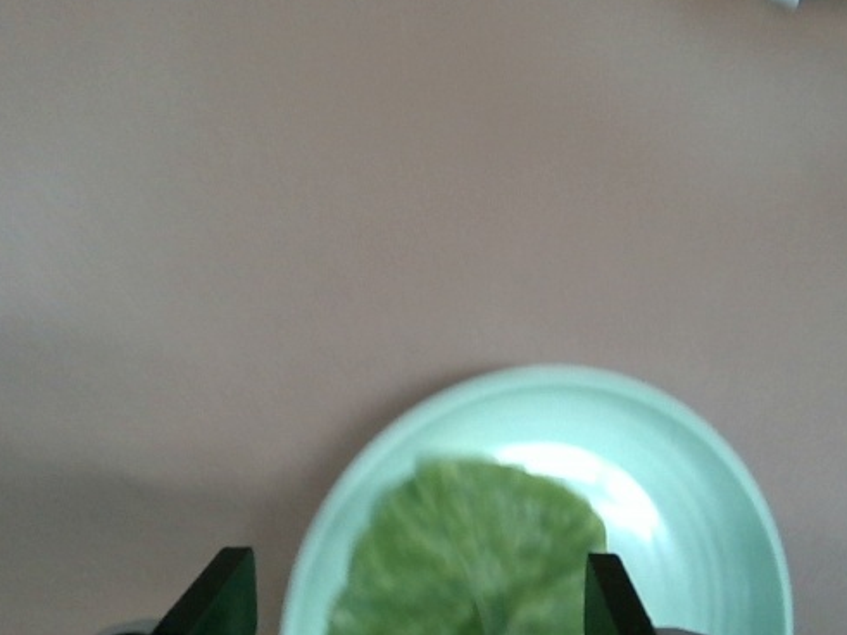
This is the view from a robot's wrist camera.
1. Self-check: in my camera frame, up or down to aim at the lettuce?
Down.
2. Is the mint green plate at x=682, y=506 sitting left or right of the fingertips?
Right.
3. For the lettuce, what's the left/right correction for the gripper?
Right: 0.7 centimetres.
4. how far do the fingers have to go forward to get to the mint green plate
Roughly 9.5 centimetres.
